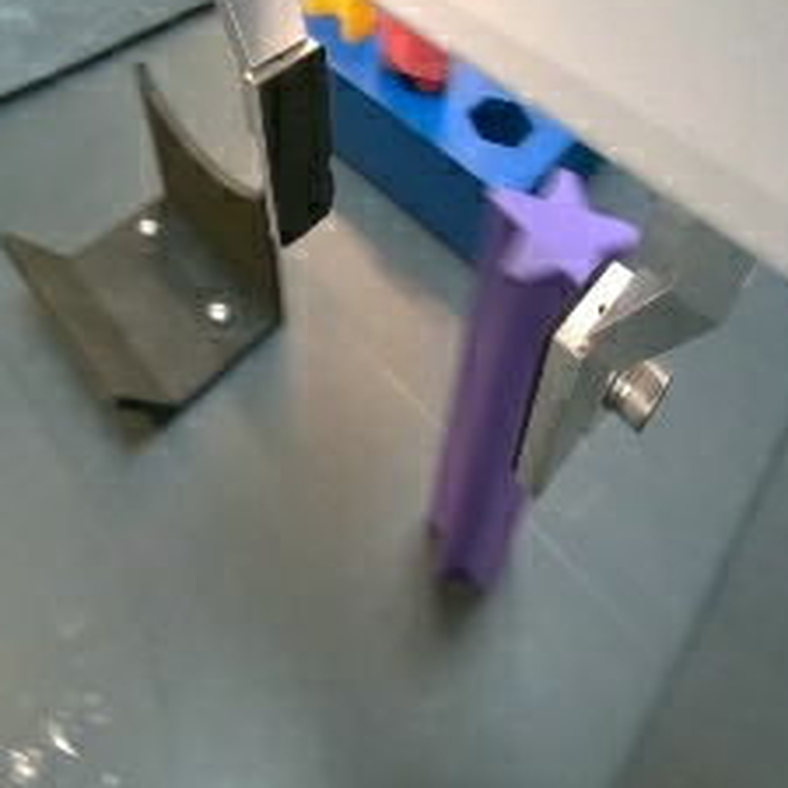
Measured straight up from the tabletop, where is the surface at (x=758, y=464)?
approx. 0 millimetres

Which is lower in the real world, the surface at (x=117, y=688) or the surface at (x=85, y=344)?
the surface at (x=117, y=688)

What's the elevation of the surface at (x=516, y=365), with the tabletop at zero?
approx. 122 millimetres

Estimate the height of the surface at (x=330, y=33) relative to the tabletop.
approx. 50 millimetres

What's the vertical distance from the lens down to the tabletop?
approx. 252 millimetres

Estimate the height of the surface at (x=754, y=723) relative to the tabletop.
approx. 34 millimetres

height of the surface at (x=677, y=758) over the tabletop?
approx. 18 millimetres

